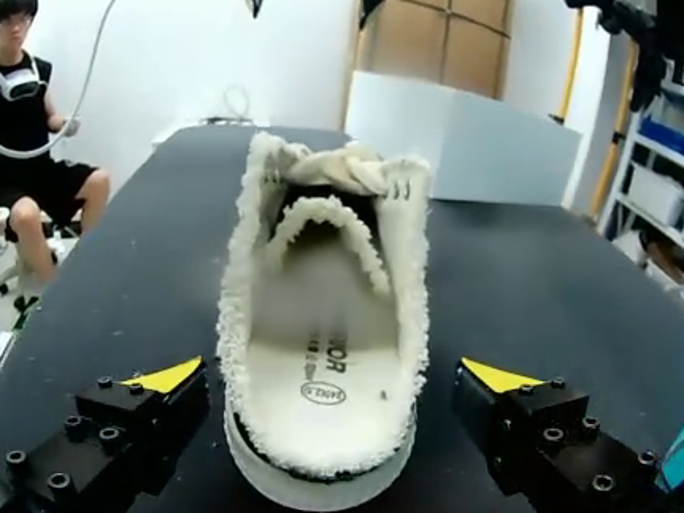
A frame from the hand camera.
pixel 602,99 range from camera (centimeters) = 140.4
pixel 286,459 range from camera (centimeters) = 8.3
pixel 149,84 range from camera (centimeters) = 120.7
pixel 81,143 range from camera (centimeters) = 124.8
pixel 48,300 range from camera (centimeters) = 16.1
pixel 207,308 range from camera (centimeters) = 19.0
